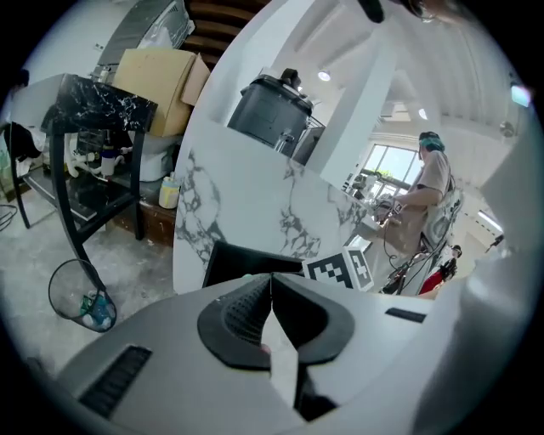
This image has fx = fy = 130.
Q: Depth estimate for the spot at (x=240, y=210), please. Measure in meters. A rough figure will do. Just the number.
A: 0.24
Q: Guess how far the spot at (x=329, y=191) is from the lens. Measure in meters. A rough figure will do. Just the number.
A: 0.26
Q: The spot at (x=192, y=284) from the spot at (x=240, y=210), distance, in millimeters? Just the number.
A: 291
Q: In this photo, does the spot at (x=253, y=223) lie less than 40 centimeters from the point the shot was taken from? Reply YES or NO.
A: YES.
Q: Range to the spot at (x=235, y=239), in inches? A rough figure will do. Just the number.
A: 11
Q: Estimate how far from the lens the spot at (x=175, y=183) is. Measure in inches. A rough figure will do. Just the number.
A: 25
